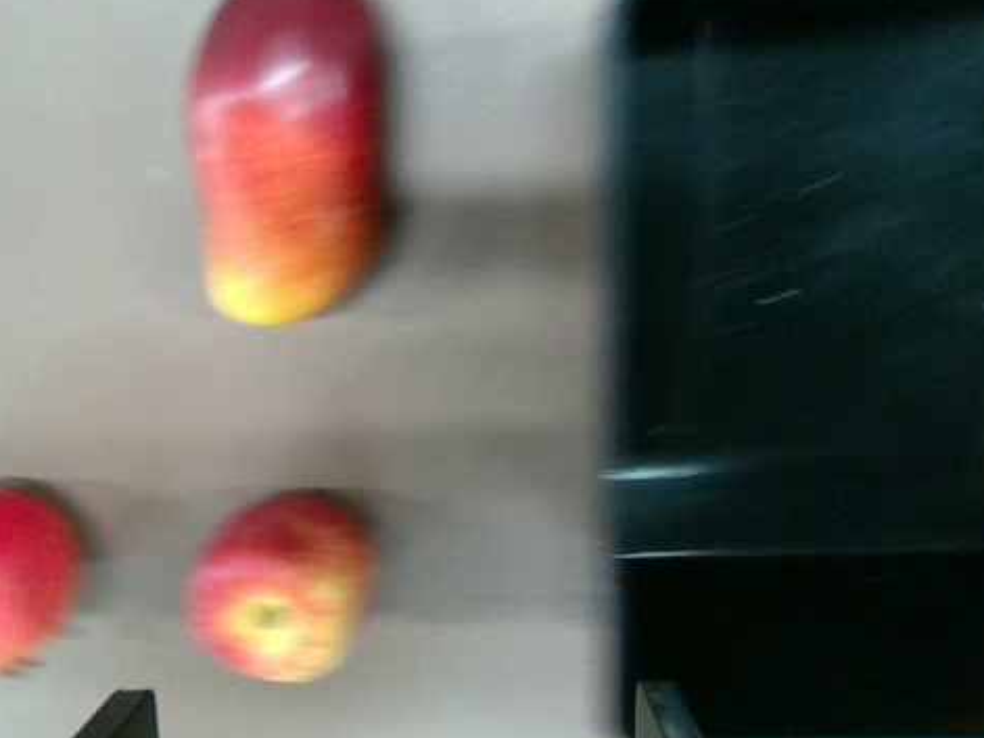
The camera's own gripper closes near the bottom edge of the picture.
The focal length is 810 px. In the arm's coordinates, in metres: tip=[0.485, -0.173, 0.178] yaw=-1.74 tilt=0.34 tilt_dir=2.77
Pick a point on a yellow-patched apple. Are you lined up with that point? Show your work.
Yellow-patched apple: pixel (280, 586)
Where the gripper would land: (458, 367)
Error right in the image ≈ -0.065 m
Error up in the image ≈ -0.067 m
Image right, in the arm's axes = (cos(yaw), sin(yaw)) = (cos(-1.74), sin(-1.74)) = (-0.168, -0.986)
Image up, in the arm's axes = (-sin(yaw), cos(yaw)) = (0.986, -0.168)
Move = error right * image right + error up * image up = -0.065 * (-0.168, -0.986) + (-0.067) * (0.986, -0.168) = (-0.055, 0.075) m
New position = tip + move = (0.485, -0.173) + (-0.055, 0.075) = (0.430, -0.098) m
Distance to move = sqrt((-0.055)^2 + 0.075^2) = 0.093 m
Lined up (within 0.02 m)? 0.093 >= 0.02, so no
